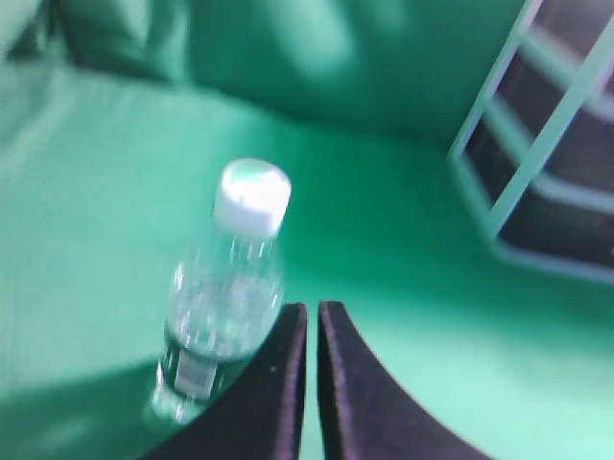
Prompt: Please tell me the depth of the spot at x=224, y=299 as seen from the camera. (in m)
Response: 0.237 m.

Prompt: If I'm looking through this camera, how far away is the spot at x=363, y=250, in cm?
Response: 48.0 cm.

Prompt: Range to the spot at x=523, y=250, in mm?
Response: 534 mm.

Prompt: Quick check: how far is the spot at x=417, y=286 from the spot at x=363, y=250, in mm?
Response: 64 mm.

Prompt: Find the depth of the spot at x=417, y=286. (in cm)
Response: 45.8 cm.

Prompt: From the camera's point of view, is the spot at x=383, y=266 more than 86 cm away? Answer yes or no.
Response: No.

